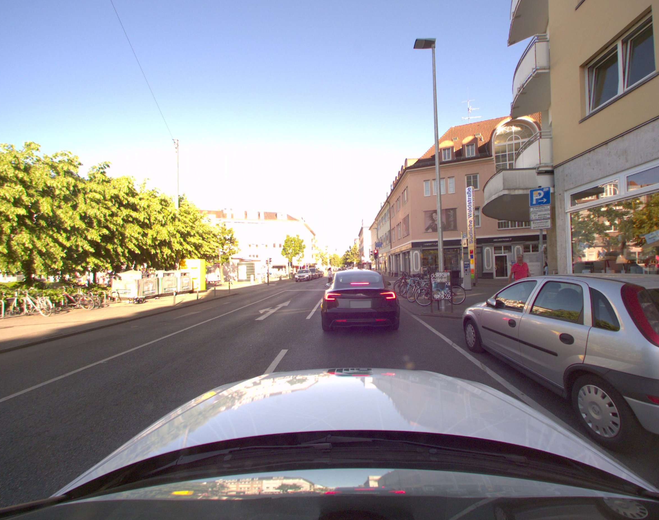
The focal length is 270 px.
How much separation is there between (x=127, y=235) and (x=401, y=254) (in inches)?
1016

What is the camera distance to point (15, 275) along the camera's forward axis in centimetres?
1310

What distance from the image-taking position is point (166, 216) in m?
18.6

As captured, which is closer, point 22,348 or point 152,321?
point 22,348

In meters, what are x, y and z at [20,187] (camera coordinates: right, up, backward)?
(-11.36, 2.64, -10.82)

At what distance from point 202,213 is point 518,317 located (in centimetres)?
2276

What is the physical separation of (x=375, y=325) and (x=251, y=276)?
34538mm

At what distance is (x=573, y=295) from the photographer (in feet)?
8.46

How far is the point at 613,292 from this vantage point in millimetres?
2167

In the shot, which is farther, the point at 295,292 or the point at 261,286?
the point at 261,286

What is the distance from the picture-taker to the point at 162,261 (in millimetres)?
18919

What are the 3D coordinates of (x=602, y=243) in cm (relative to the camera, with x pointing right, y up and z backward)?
(822, 47, -762)

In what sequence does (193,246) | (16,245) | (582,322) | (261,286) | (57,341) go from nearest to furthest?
1. (582,322)
2. (57,341)
3. (16,245)
4. (193,246)
5. (261,286)

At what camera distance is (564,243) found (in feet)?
25.7

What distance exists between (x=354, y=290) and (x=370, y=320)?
739 mm

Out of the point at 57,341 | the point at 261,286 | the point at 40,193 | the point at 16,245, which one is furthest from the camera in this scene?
the point at 261,286

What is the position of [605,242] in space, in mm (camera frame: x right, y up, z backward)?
(8373, 516, -7689)

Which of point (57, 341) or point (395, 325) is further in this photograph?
point (57, 341)

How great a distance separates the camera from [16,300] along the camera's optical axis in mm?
10915

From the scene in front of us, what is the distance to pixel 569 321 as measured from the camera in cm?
249

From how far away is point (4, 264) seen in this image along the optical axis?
10.7 m

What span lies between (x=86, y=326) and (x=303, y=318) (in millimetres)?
6846

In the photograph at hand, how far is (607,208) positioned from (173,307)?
55.9ft
